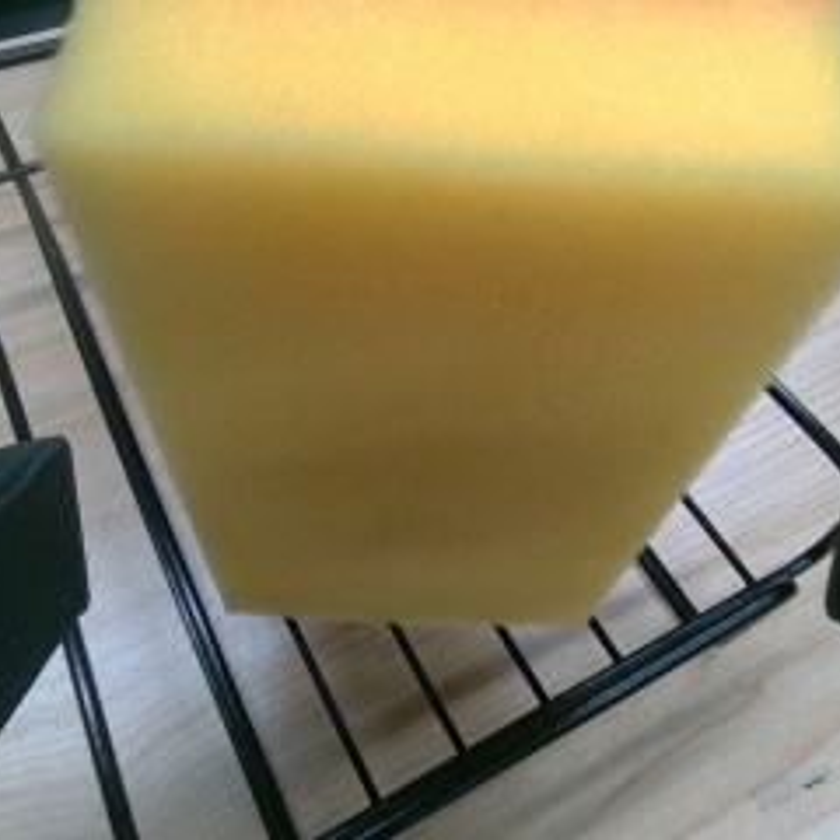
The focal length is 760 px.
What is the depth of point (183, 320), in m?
0.07
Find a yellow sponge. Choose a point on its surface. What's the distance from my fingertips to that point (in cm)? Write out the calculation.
Where the fingertips would meet: pixel (443, 470), depth ≈ 11.4 cm
Yellow sponge: pixel (477, 229), depth ≈ 6.2 cm
Ahead = object depth - fingertip depth = 6.2 - 11.4 = -5.2 cm
Right of the fingertips ≈ -0.1 cm
Down from the fingertips ≈ -2.3 cm
Distance = √(ahead² + right² + down²) = √((-5.2)² + (-0.1)² + (-2.3)²) = 5.7 cm
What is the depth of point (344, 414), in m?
0.09
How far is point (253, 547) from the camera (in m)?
0.12
